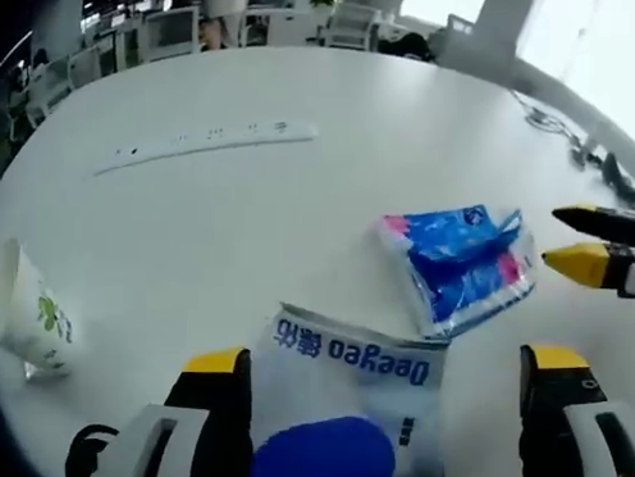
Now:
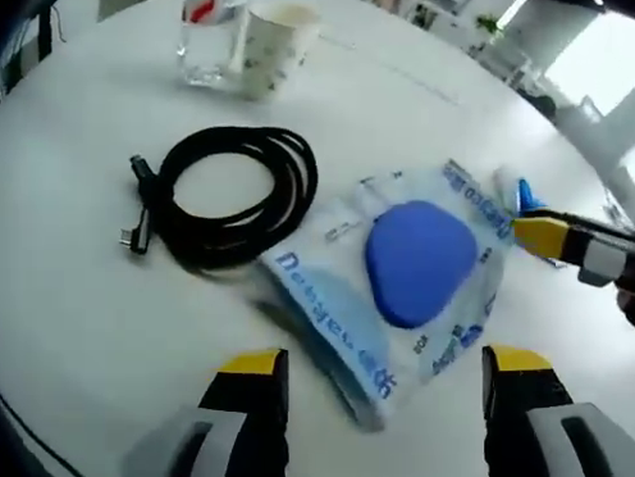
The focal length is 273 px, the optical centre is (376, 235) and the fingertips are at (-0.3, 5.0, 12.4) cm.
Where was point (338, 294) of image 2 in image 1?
out of view
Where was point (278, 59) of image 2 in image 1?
[39, 344]
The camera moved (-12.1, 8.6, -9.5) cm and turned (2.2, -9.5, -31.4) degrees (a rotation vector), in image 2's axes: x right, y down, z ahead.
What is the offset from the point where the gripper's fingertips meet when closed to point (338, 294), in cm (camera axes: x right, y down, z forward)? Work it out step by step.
Same point in image 1: out of view, so can't triangulate
Depth ≈ 14.2 cm
Right of the camera = (x − centre x) × depth / focal length = (338 − 376) × 14.2 / 273 = -2.0 cm
Down from the camera = (y − centre y) × depth / focal length = (294 − 235) × 14.2 / 273 = 3.1 cm
Offset = (right, down, depth) − fingertips = (-2.0, 3.1, 14.2) − (-0.3, 5.0, 12.4) = (-1.7, -1.9, 1.8) cm
Between the fingers? no
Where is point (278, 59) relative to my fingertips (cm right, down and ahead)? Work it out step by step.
Same point in image 1: (39, 344)
Lens distortion: too large to triangulate
Depth ≈ 17.0 cm
Right of the camera ≈ -7.7 cm
Down from the camera ≈ -13.7 cm
Offset = (right, down, depth) − fingertips = (-7.7, -13.7, 17.0) − (-0.3, 5.0, 12.4) = (-7.4, -18.7, 4.6) cm
Between the fingers? no
